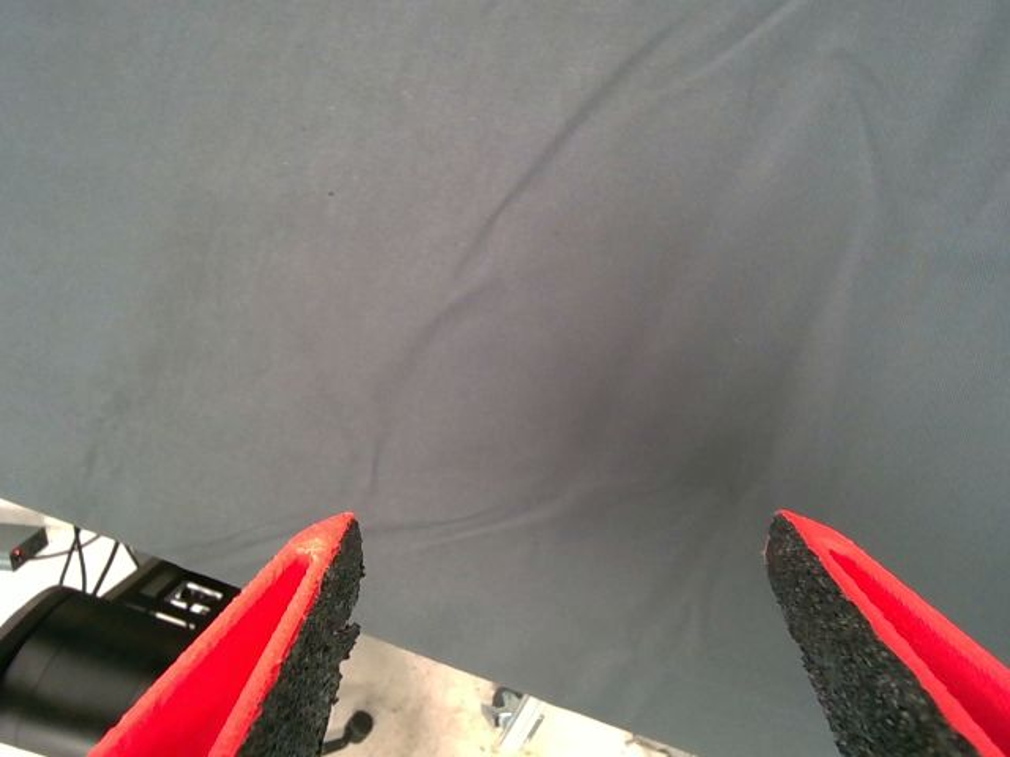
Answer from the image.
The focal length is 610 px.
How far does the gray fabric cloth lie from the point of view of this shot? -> 237 mm
